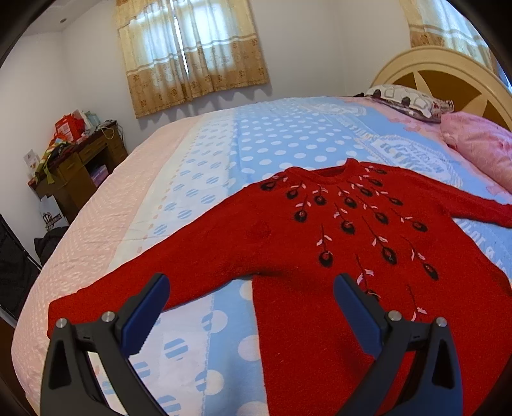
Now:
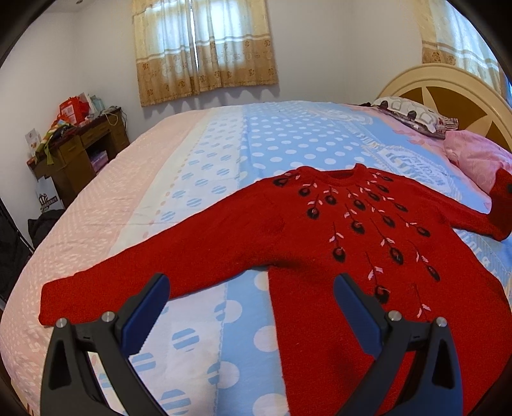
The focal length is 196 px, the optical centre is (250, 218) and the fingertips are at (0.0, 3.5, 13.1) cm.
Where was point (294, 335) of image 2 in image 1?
[276, 345]
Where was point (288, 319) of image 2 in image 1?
[271, 329]
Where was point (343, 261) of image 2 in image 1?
[330, 266]
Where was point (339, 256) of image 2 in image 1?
[326, 260]
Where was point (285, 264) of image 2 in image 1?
[269, 273]
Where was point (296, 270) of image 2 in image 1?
[280, 278]
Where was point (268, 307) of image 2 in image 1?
[252, 316]
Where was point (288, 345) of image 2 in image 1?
[270, 354]
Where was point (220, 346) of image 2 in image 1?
[207, 355]
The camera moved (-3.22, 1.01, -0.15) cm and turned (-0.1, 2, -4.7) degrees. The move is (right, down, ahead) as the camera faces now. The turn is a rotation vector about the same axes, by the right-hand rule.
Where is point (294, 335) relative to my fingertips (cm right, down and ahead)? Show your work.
Match in image 1: (276, 345)
Lens distortion: too large to triangulate
Depth by eye ≈ 16.0 cm
Right of the camera ≈ 4.2 cm
Down from the camera ≈ 11.2 cm
From the fingertips = (right, down, depth) - fingertips = (4.2, 11.2, 16.0) - (0.0, 3.5, 13.1) = (4.2, 7.7, 2.9) cm
Is that point where the fingertips would close? no
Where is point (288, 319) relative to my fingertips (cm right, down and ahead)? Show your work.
Match in image 1: (271, 329)
Lens distortion: too large to triangulate
Depth by eye ≈ 17.5 cm
Right of the camera ≈ 3.8 cm
Down from the camera ≈ 10.1 cm
From the fingertips = (right, down, depth) - fingertips = (3.8, 10.1, 17.5) - (0.0, 3.5, 13.1) = (3.8, 6.6, 4.4) cm
Is that point where the fingertips would close? no
